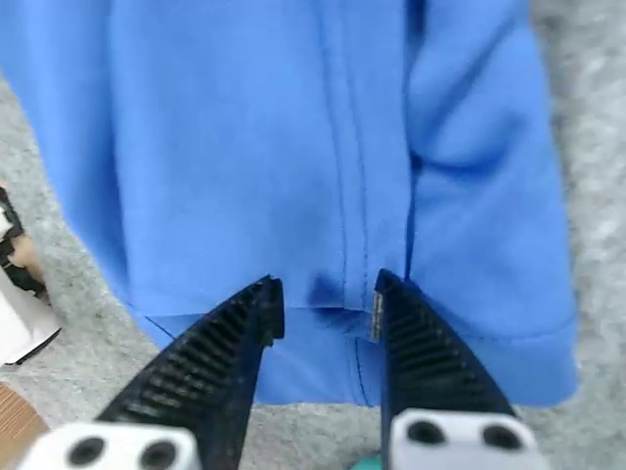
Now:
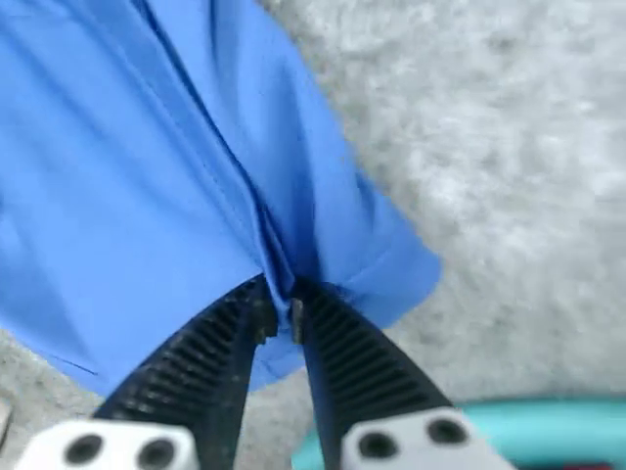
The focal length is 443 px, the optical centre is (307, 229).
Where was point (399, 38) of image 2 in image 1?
out of view
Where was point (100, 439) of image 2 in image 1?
on the gripper
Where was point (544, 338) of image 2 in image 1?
out of view
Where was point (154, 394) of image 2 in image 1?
on the gripper
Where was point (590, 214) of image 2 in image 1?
out of view
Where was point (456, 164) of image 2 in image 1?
out of view
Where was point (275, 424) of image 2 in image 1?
[325, 434]
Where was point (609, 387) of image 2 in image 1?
out of view
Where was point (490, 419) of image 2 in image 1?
out of view
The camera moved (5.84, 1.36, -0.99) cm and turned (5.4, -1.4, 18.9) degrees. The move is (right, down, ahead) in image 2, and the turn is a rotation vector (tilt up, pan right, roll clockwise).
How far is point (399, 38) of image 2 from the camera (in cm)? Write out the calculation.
Match in image 1: out of view, so can't triangulate
Estimated depth ≈ 10.8 cm
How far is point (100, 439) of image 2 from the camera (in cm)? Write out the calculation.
Match in image 1: it moves with the camera, so can't triangulate
Estimated depth ≈ 7.5 cm
